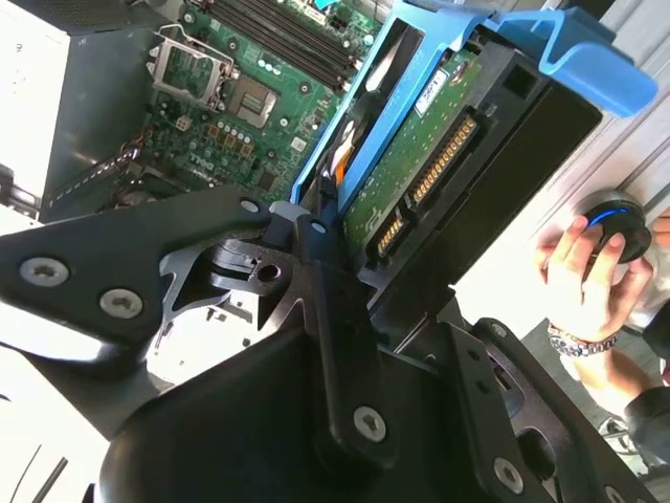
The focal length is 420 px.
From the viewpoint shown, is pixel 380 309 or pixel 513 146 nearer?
pixel 513 146

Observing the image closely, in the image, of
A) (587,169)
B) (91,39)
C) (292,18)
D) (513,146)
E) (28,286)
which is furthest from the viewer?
(587,169)

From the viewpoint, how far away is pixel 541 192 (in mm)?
439

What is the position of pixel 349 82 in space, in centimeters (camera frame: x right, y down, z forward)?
(1.4, -15.2, 37.6)

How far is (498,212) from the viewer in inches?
3.86

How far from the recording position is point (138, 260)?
0.08 metres

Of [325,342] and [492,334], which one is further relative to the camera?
[492,334]

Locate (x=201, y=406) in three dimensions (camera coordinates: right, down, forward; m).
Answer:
(-0.020, 0.023, 0.061)

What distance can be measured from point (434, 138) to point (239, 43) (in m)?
0.33

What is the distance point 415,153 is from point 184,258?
0.217ft

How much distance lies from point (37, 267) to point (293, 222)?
2.70 inches

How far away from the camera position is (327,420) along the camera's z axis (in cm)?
6.4

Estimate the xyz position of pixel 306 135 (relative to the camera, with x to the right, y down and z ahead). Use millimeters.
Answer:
(-27, -113, 412)

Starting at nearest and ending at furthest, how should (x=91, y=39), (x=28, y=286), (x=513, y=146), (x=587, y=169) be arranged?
(x=28, y=286) < (x=513, y=146) < (x=91, y=39) < (x=587, y=169)

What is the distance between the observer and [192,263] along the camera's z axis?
0.312 ft

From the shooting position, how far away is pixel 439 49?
0.389ft

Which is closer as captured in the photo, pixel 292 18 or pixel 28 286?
pixel 28 286

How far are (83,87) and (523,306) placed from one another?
0.51 metres

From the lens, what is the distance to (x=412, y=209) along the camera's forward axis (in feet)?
0.34

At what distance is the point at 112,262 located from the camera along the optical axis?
74mm

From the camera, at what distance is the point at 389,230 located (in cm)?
11.1

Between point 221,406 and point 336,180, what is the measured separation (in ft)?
0.38

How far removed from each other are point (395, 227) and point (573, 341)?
18.61 inches
